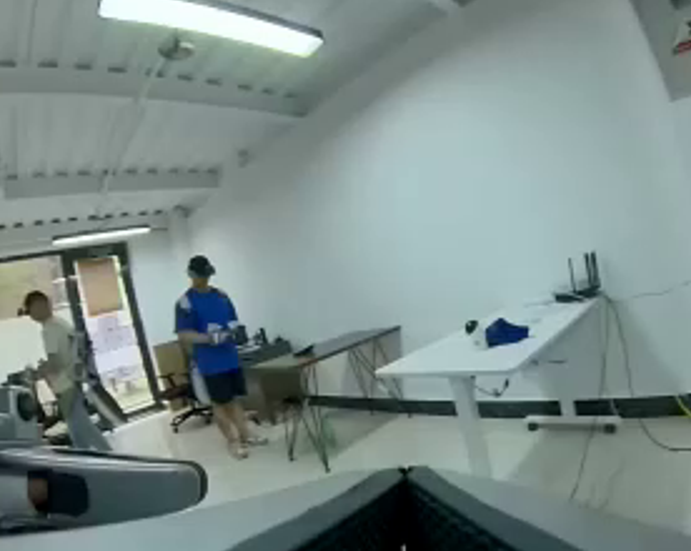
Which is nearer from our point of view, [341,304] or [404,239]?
[404,239]

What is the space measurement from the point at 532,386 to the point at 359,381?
5.210 ft

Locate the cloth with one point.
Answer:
(509, 331)

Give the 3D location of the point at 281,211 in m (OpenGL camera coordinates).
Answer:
(-0.646, 0.638, -3.798)

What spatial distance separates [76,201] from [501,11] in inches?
182.87

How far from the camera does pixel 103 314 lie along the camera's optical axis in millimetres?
5015

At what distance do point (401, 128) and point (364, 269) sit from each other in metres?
1.107

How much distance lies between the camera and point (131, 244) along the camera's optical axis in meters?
5.252

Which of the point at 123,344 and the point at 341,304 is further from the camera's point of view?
the point at 123,344

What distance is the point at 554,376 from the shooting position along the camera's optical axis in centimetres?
184.4

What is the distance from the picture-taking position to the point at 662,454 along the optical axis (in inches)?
45.93

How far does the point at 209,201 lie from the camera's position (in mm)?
5100

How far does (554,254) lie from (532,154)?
1.879ft

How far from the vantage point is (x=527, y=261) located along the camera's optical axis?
1.966m

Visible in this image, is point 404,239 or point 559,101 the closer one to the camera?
point 559,101

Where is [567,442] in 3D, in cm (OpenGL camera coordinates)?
(110.4, -85.7, -160.2)

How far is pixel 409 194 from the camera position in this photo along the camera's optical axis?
2.569m

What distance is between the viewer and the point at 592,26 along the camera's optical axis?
58.10 inches
